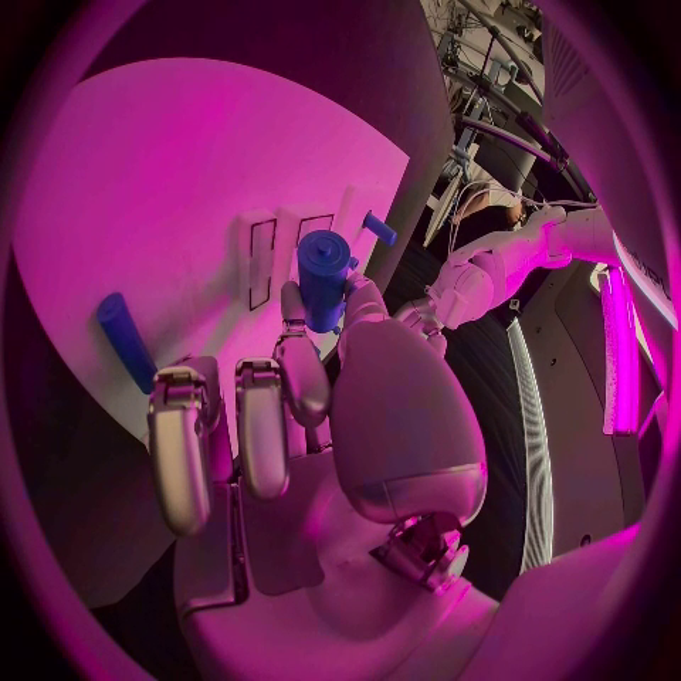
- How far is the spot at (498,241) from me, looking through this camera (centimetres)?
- Roughly 25.9 cm
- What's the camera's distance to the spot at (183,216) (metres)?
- Roughly 0.067 m
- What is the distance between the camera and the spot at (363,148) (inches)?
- Roughly 5.8 in
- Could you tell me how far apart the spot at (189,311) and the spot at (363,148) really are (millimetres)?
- Roughly 184 mm
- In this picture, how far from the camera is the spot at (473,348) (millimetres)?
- Roughly 1580 mm
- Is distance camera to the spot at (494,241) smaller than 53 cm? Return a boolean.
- True
